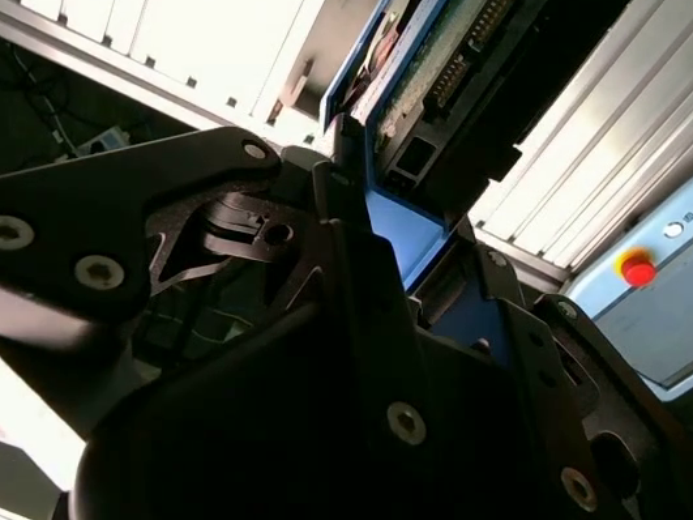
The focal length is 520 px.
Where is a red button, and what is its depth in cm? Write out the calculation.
Position in the image: (638, 269)
Edge pixels: (631, 256), (645, 285)
Size in pixels = √((645 - 631)² + (285 - 256)²) = 32 px
True size ≈ 3.1 cm
Depth = focal length × true size / size in pixels = 520 × 3.1 / 32 = 50.4 cm
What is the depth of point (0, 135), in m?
1.399
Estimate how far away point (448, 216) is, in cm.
13.6
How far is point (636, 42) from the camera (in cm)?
44.2
